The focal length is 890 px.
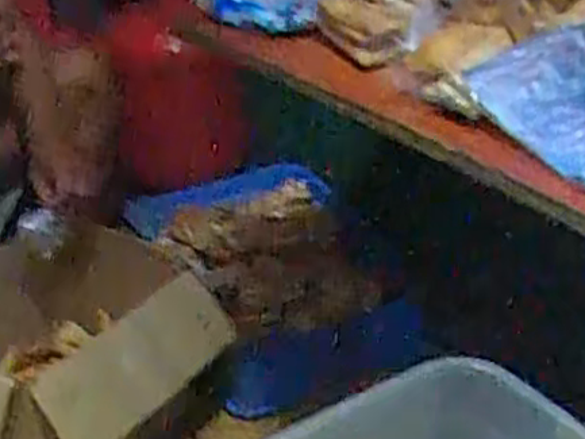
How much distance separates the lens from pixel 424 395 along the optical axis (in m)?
0.732

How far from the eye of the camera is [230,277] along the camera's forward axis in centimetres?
142.9

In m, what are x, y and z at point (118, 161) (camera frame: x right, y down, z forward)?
(-0.286, -0.095, 1.461)

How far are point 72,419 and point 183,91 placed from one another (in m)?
0.447

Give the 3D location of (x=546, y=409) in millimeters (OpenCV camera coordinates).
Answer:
(191, 143, 676)

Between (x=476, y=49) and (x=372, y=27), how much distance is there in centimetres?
12.0

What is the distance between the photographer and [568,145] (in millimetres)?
603

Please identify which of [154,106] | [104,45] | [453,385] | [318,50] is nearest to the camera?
[453,385]

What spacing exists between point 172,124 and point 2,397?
0.452 m

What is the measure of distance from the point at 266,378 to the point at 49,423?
0.313 meters

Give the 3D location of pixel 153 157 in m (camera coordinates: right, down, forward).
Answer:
(-0.223, -0.100, 1.429)

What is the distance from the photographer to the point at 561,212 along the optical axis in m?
0.570

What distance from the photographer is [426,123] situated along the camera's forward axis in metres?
0.662

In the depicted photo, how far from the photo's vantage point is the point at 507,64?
63.9 cm

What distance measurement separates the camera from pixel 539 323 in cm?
63.6

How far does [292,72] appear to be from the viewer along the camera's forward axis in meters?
0.845

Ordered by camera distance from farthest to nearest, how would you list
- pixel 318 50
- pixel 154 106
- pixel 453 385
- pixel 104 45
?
1. pixel 154 106
2. pixel 104 45
3. pixel 318 50
4. pixel 453 385

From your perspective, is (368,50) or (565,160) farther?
(368,50)

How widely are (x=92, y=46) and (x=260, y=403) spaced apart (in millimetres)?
565

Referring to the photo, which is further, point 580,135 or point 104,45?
point 104,45

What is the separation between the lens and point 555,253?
0.587m

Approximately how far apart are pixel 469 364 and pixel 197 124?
0.678 metres

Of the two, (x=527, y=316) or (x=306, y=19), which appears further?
(x=306, y=19)
